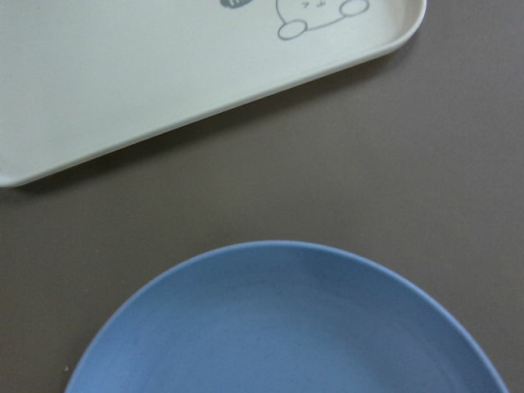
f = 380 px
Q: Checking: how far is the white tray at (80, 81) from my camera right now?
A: It's roughly 0.258 metres from the lens.
